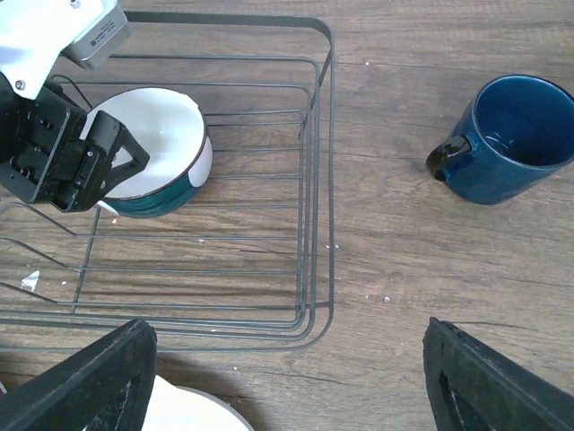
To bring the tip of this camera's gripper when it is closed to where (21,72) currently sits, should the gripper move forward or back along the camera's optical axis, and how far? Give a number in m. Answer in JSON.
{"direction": "forward", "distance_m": 0.098}

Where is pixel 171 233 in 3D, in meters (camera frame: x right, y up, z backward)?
(-0.109, -0.017, -0.335)

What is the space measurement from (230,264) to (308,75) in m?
0.233

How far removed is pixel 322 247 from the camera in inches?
12.95

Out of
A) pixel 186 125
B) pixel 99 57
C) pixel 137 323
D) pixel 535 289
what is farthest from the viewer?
pixel 535 289

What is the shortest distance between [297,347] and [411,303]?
0.355ft

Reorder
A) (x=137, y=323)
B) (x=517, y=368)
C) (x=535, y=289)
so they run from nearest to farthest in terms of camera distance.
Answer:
(x=517, y=368)
(x=137, y=323)
(x=535, y=289)

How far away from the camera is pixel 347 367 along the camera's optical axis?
0.291 metres

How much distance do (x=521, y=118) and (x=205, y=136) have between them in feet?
0.941

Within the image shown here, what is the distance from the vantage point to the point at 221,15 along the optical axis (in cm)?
43.1

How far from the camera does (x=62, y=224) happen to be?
339 millimetres

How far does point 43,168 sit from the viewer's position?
20.2 cm

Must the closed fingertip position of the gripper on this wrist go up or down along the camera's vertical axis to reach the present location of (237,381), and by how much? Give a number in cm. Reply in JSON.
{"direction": "down", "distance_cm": 10.3}

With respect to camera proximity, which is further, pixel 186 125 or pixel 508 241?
pixel 508 241

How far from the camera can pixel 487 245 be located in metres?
0.327

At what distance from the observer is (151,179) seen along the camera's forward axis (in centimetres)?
27.4

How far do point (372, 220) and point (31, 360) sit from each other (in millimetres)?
326

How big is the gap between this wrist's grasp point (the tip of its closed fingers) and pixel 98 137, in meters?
0.196

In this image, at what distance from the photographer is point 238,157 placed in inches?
14.31

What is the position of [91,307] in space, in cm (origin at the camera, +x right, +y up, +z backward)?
(-17.4, -8.2, -31.1)

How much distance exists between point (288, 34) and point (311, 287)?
30.6 centimetres

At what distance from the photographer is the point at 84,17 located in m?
0.197

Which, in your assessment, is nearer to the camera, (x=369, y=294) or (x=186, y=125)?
(x=186, y=125)

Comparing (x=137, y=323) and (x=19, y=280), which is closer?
(x=137, y=323)

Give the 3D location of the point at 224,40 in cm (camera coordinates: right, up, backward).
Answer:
(-7.3, 21.1, -42.1)

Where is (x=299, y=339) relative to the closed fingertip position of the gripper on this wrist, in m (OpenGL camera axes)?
(0.010, -0.072, -0.204)
